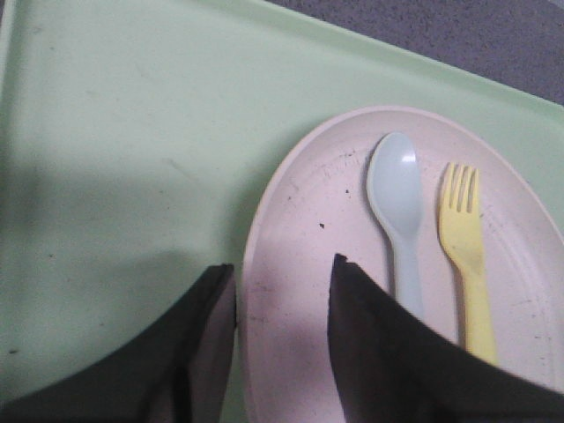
Can you tell me which is farther away, the point at (270, 337) or the point at (456, 258)?
A. the point at (270, 337)
B. the point at (456, 258)
B
Find the distance between the point at (293, 84) and the camera.
A. 410mm
B. 110mm
C. 57mm
D. 213mm
D
In terms of distance from the camera, by what margin does the point at (477, 61) exceed the point at (74, 57)?
A. 311mm
B. 155mm
B
Find the distance between the point at (302, 77) and the camera.
A. 319mm
B. 218mm
C. 466mm
B
Compute the depth of the point at (178, 241) in camera coordinates.
A. 517mm
B. 159mm
C. 88mm
D. 287mm
B
Can you estimate how far the point at (74, 57) is from the point at (477, 61)?
A. 161mm
B. 273mm
C. 465mm
B
